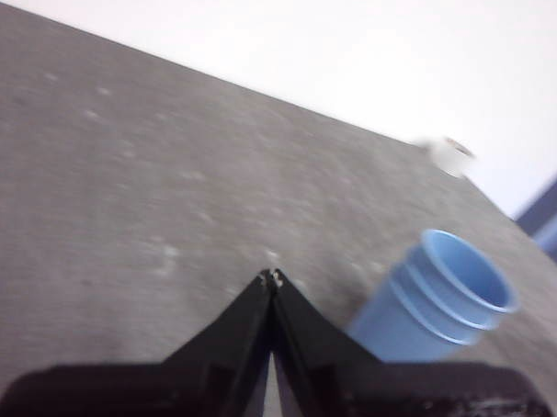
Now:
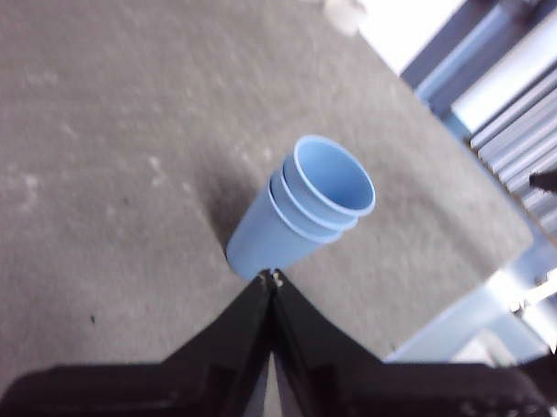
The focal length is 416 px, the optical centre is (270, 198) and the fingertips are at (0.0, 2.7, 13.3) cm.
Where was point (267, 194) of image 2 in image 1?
[391, 287]
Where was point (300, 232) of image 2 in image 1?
[431, 327]
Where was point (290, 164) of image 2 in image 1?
[420, 253]
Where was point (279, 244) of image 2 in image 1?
[405, 342]
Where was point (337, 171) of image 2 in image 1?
[472, 267]
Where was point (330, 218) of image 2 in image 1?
[469, 309]
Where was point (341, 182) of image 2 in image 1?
[477, 278]
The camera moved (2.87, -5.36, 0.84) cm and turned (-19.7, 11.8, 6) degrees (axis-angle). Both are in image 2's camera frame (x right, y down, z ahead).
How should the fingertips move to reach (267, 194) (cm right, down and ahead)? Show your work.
Match in image 1: (391, 287)
Lens distortion: small
Without the rotation = (391, 287) rotated by (19.7, -11.8, -6) degrees = (302, 133)
Disparity in y = 133 − 194 = -61 px
Pixels from centre = 133 − 198 = -65 px
Depth = (focal length × move down − pixels from centre × move ahead) ÷ disparity = (416 × (-5.36) − (-65) × 0.84) ÷ (-61) = (-2229.76 − (-54.6)) ÷ (-61) = -2175.16 ÷ (-61) = 35.7 cm
Right of the camera = (x − centre x) × depth ÷ focal length = (267 − 270) × 35.7 ÷ 416 = -0.3 cm
Down from the camera = (y − centre y) × depth ÷ focal length = (194 − 198) × 35.7 ÷ 416 = -0.3 cm
From the fingertips = (right, down, depth) − fingertips = (-0.3, -0.3, 35.7) − (0.0, 2.7, 13.3) = (-0.3, -3.0, 22.4) cm
Is that point where the fingertips would close? no
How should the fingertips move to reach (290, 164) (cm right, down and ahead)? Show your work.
Match in image 1: (420, 253)
Lens distortion: small
Without the rotation = (420, 253) rotated by (19.7, -11.8, -6) degrees = (327, 98)
Disparity in y = 98 − 164 = -66 px
Pixels from centre = 98 − 198 = -100 px
Depth = (focal length × move down − pixels from centre × move ahead) ÷ disparity = (416 × (-5.36) − (-100) × 0.84) ÷ (-66) = (-2229.76 − (-84)) ÷ (-66) = -2145.76 ÷ (-66) = 32.5 cm
Right of the camera = (x − centre x) × depth ÷ focal length = (290 − 270) × 32.5 ÷ 416 = 1.6 cm
Down from the camera = (y − centre y) × depth ÷ focal length = (164 − 198) × 32.5 ÷ 416 = -2.7 cm
From the fingertips = (right, down, depth) − fingertips = (1.6, -2.7, 32.5) − (0.0, 2.7, 13.3) = (1.6, -5.4, 19.2) cm
Is that point where the fingertips would close? no
